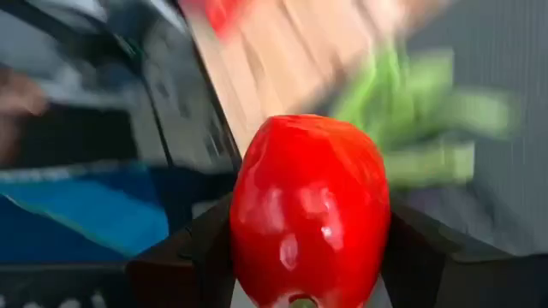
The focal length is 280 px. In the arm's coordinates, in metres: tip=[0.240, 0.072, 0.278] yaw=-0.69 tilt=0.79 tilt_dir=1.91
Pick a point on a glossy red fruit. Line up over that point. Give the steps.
Glossy red fruit: at (311, 208)
Going straight down, the gripper lands at: (448, 172)
Gap right in the picture ≈ 0.023 m (as if seen from straight overhead; perspective puts the point's pixel left of the landing spot)
Gap up in the picture ≈ 0.003 m
Picture right, in the arm's axes = (cos(yaw), sin(yaw)) = (cos(-0.69), sin(-0.69)) = (0.771, -0.637)
Picture up, in the arm's axes = (-sin(yaw), cos(yaw)) = (0.637, 0.771)
Move = gap right × picture right + gap up × picture up = 0.023 × (0.771, -0.637) + 0.003 × (0.637, 0.771) = (0.020, -0.012) m
Goal = tip + move = (0.240, 0.072) + (0.020, -0.012) = (0.260, 0.060) m
Distance to move = √(0.020² + (-0.012)²) = 0.023 m
Already lined up (within 0.02 m)? 0.023 ≥ 0.02, so no
